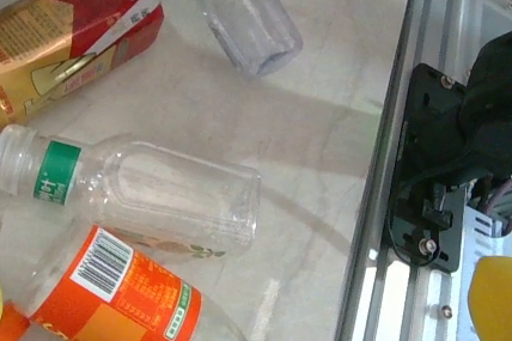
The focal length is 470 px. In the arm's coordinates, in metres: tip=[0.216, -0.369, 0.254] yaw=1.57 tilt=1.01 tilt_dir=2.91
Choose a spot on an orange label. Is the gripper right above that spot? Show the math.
Orange label: pixel (129, 312)
Going straight down, the gripper lands at: (114, 335)
Gap right in the image ≈ 0.006 m
Gap up in the image ≈ 0.011 m
Image right, in the arm's axes = (cos(yaw), sin(yaw)) = (cos(1.57), sin(1.57)) = (0.001, 1.000)
Image up, in the arm's axes = (-sin(yaw), cos(yaw)) = (-1.000, 0.001)
Move = gap right × image right + gap up × image up = 0.006 × (0.001, 1.000) + 0.011 × (-1.000, 0.001) = (-0.011, 0.006) m
New position = tip + move = (0.216, -0.369) + (-0.011, 0.006) = (0.205, -0.363) m
Distance to move = √((-0.011)² + 0.006²) = 0.013 m
Lined up (within 0.02 m)? 0.013 < 0.02, so yes
